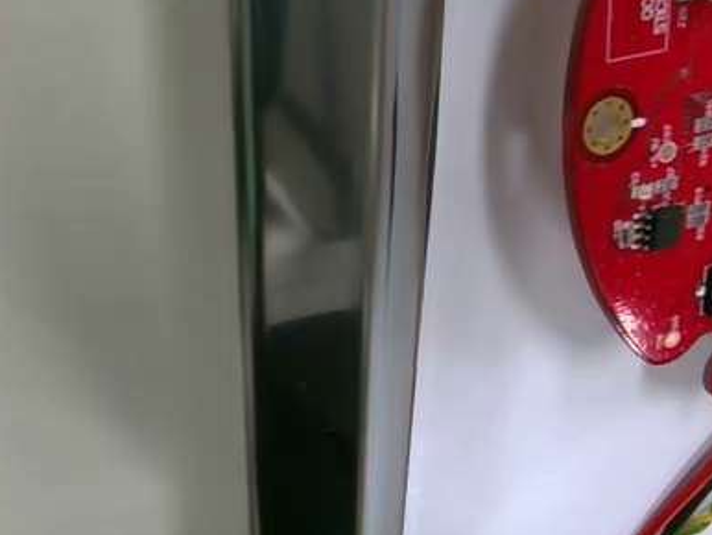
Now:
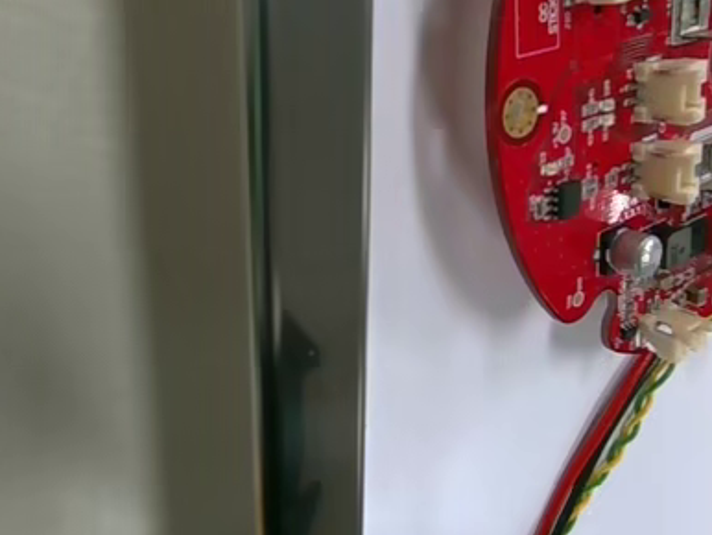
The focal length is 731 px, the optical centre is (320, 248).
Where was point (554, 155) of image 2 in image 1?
moved
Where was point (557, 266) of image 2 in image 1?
moved
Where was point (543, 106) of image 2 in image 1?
moved
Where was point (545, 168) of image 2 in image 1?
moved
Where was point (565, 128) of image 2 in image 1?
moved
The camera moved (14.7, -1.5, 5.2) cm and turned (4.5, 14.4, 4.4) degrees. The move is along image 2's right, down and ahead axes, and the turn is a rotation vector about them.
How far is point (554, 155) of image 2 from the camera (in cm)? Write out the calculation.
Same point in image 1: it moved, so can't triangulate
Depth by eye ≈ 11.6 cm
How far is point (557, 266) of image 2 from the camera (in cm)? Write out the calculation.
Same point in image 1: it moved, so can't triangulate
Depth by eye ≈ 12.3 cm
